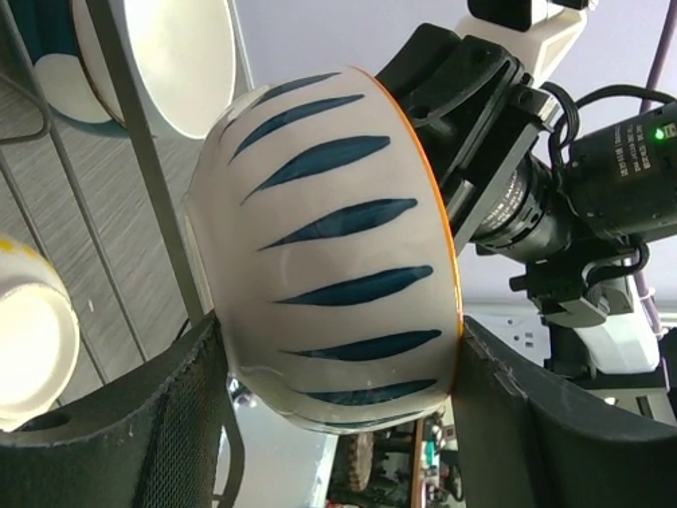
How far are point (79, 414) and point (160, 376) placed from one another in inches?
0.74

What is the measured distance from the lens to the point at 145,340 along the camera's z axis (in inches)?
16.80

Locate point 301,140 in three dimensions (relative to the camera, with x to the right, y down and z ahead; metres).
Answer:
(-0.008, -0.026, 0.121)

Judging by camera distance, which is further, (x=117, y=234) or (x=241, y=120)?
(x=117, y=234)

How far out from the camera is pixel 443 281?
0.381 ft

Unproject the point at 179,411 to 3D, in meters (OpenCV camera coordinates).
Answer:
(-0.027, 0.027, 0.091)

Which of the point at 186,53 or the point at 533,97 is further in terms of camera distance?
the point at 186,53

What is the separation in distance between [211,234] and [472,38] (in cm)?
14.6

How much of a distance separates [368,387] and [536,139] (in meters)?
0.16

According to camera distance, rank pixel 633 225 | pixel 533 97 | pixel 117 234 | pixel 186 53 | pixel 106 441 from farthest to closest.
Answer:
pixel 117 234 → pixel 186 53 → pixel 633 225 → pixel 533 97 → pixel 106 441

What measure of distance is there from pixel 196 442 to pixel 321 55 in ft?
2.13

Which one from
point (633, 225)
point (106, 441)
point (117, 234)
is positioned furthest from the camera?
point (117, 234)

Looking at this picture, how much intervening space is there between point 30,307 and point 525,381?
19.7 centimetres

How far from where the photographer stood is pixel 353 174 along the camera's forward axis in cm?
11.6

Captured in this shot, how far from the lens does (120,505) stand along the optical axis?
0.07 meters

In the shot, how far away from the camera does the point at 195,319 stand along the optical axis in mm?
277

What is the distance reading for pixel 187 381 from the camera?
0.320 ft

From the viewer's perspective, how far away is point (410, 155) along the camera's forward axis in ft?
0.39

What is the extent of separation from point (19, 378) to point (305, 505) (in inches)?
28.69

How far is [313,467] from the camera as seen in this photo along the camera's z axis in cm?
88.6

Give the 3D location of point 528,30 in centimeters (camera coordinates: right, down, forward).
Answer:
(8.3, -9.7, 22.4)

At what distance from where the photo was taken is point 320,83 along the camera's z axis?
13.1 cm

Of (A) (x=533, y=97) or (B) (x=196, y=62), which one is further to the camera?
(B) (x=196, y=62)
